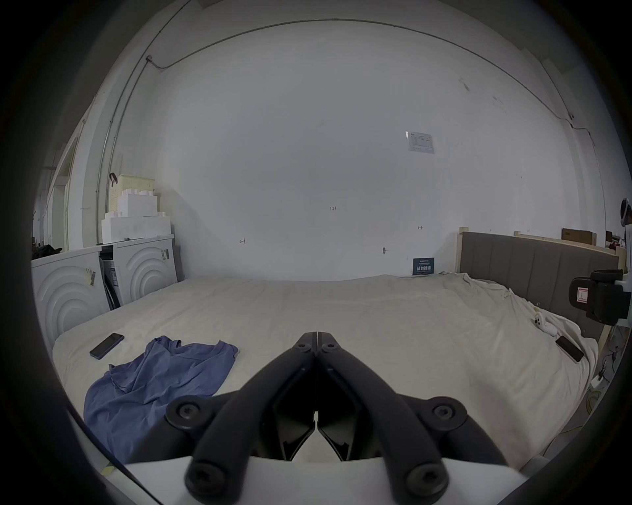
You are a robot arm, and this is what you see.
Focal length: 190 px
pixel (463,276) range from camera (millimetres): 917
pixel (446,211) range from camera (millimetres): 1131
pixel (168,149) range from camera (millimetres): 1188
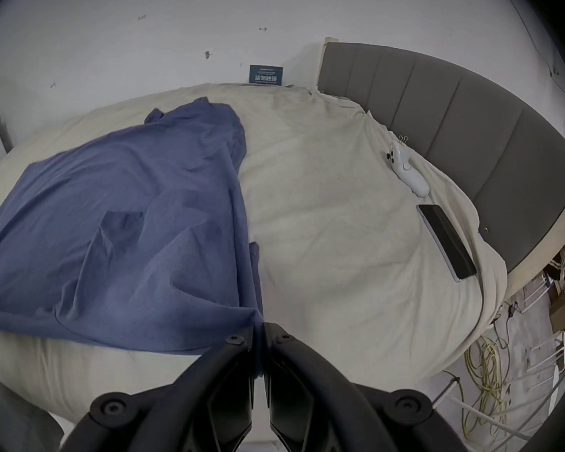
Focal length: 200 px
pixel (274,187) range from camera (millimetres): 275
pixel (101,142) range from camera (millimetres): 275
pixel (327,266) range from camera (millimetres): 205
